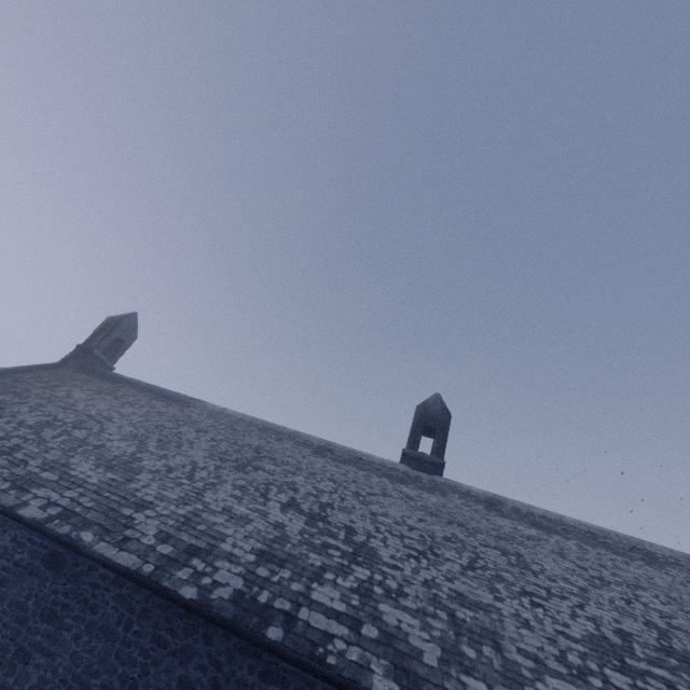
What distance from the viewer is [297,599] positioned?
754 cm

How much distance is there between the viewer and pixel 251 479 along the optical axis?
38.6 feet

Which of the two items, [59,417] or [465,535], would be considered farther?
[59,417]

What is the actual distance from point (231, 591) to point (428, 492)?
27.5 feet

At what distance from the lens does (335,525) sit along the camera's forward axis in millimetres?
10273

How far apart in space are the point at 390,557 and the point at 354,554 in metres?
1.04

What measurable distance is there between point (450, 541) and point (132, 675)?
841cm

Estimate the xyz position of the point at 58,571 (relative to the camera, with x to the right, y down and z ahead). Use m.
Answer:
(-6.43, 5.10, 7.75)

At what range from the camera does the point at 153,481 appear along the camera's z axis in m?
10.6

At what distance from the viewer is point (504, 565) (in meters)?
10.1

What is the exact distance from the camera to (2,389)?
14719 mm

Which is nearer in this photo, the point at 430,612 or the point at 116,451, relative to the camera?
the point at 430,612

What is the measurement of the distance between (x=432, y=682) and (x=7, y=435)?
14330mm

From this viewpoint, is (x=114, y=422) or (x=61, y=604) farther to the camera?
(x=114, y=422)

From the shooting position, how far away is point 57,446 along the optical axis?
11.4m

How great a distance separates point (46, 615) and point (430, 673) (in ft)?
26.1

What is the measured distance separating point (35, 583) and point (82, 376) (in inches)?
497

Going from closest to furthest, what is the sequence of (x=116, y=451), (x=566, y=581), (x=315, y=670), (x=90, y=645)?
(x=315, y=670) → (x=90, y=645) → (x=566, y=581) → (x=116, y=451)

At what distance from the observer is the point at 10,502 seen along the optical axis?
8.70m

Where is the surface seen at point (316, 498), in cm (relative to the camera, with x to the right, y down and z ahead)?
(-95, 510, 1145)

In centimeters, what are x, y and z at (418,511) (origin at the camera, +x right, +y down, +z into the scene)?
(257, 581, 1202)

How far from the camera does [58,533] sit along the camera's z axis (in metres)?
8.07

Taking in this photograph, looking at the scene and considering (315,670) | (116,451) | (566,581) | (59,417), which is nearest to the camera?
(315,670)
